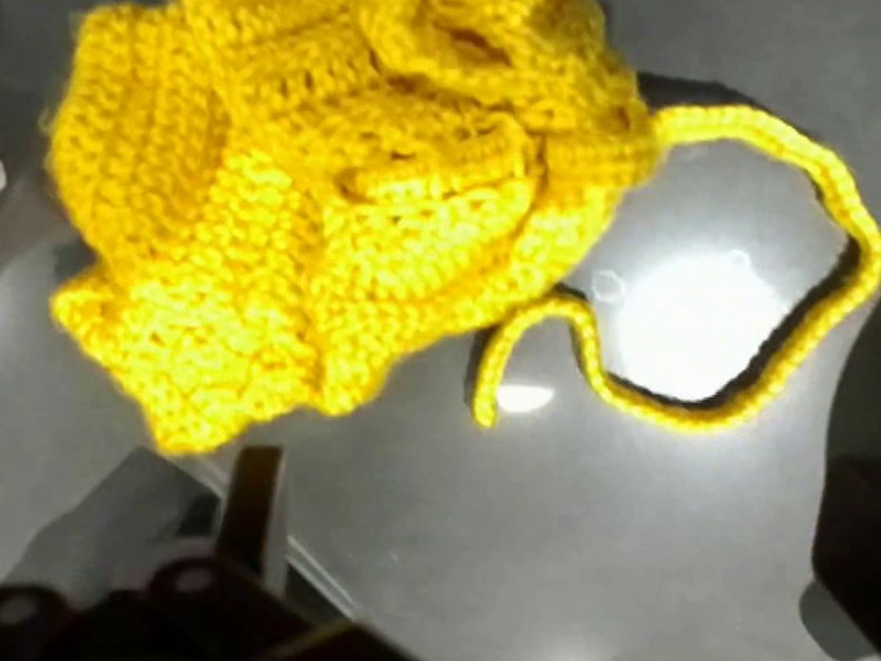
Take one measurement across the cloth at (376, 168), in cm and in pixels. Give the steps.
Actual size: about 23.0 cm
Endpoints: (56, 184), (821, 146)
Apparent size = sqrt((821 - 56)^2 + (184 - 146)^2) = 766 px
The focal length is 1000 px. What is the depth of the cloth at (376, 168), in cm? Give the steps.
Depth = focal length * actual size / apparent size = 1000 * 23.0 / 766 = 30.0 cm
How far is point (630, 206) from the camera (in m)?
0.325
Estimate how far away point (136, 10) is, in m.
0.283
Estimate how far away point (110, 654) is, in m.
0.110
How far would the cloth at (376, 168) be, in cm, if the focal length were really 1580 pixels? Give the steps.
Depth = focal length * actual size / apparent size = 1580 * 23.0 / 766 = 47.4 cm
